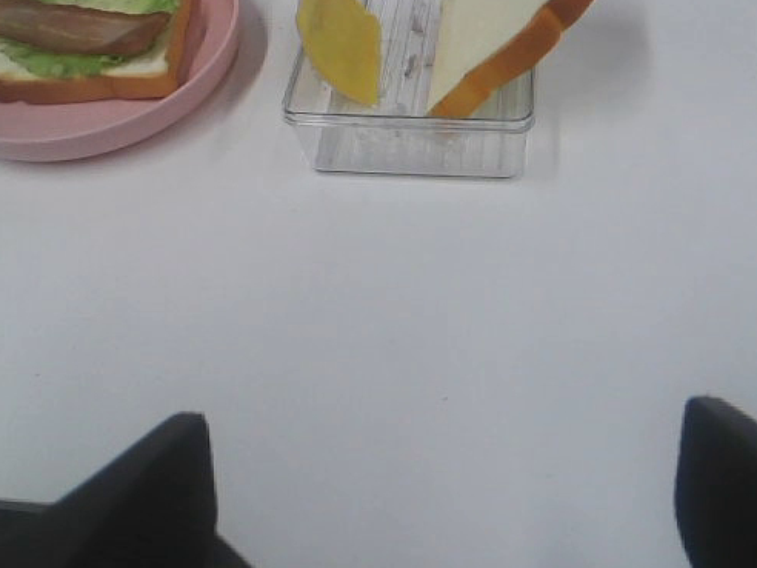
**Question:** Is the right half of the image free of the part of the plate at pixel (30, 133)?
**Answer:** yes

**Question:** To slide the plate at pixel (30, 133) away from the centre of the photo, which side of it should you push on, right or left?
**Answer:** right

